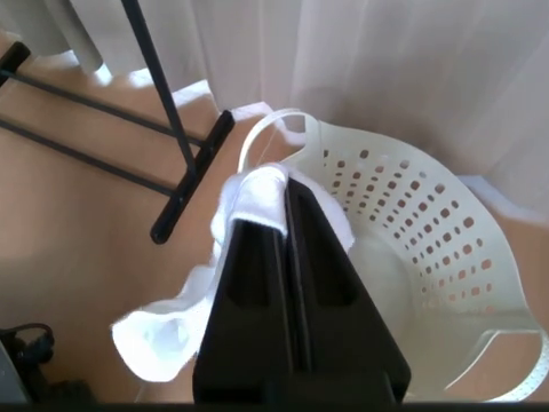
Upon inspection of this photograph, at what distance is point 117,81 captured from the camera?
3.634 ft

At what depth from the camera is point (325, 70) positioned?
79.1 centimetres

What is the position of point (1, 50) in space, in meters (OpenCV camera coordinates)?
(-0.938, -0.534, 1.192)

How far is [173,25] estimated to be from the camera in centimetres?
87.1

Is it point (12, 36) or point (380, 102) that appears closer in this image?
point (380, 102)

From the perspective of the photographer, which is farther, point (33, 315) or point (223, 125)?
point (223, 125)

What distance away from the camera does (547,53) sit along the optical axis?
22.85 inches

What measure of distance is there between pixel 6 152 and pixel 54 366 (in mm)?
627

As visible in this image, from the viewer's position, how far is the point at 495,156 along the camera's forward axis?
0.810 metres

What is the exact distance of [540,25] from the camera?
0.550 meters

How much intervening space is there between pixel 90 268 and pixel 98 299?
0.081 m

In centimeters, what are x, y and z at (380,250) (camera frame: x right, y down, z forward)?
(22.8, 9.7, 82.5)

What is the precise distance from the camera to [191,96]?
1074 millimetres

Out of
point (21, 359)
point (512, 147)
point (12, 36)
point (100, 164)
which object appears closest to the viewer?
point (21, 359)

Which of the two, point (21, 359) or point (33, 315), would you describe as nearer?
point (21, 359)

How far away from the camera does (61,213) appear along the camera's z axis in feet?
2.999

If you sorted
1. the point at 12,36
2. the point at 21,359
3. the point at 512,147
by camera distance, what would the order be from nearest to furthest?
the point at 21,359
the point at 512,147
the point at 12,36

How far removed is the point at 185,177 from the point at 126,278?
0.282 meters

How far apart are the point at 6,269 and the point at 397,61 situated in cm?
98.3

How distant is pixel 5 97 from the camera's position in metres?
1.083

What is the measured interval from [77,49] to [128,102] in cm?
19.5

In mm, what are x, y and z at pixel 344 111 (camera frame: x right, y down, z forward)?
(162, -221, 883)

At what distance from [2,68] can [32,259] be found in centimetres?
67.1
